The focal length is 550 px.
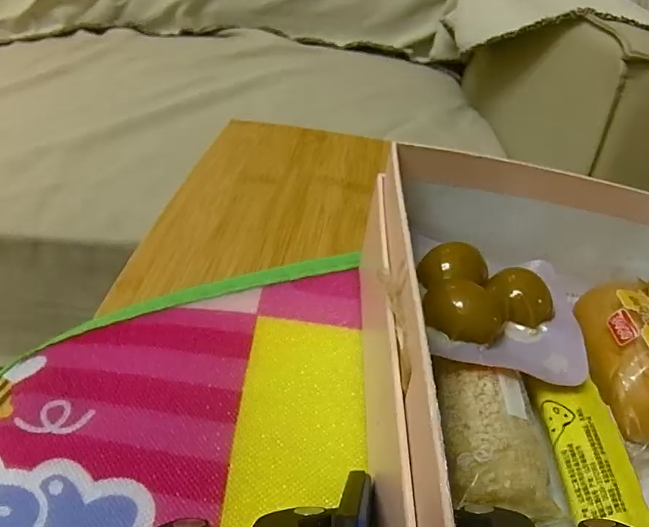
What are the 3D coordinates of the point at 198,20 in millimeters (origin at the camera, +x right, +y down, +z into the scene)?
(-227, -432, 887)

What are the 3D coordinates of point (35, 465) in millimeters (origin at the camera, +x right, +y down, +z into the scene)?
(-94, 60, 149)

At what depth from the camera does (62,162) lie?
0.490 m

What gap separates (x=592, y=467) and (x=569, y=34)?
0.432 meters

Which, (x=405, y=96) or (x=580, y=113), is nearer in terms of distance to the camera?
(x=580, y=113)

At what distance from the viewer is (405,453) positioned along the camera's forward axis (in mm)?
110

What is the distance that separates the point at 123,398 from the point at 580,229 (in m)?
0.200

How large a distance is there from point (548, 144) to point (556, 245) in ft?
0.936

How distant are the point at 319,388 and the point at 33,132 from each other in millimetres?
499

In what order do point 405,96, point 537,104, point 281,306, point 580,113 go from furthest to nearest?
point 405,96
point 537,104
point 580,113
point 281,306

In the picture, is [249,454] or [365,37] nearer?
[249,454]

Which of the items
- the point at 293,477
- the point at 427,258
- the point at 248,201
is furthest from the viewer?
the point at 248,201

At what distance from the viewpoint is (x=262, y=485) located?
0.159m

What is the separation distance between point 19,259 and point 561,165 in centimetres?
48.8

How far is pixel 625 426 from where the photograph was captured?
0.530 ft

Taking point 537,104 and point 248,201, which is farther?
point 537,104

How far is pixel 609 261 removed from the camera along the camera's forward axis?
9.20 inches

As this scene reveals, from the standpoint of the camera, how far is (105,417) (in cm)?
17.0

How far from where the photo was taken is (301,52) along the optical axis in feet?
2.595

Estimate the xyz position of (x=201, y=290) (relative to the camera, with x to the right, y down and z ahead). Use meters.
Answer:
(-0.053, 0.011, 0.234)

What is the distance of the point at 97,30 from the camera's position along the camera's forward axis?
88.7 centimetres

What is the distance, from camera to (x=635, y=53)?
34.4 cm

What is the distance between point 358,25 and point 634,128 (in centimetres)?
62.1
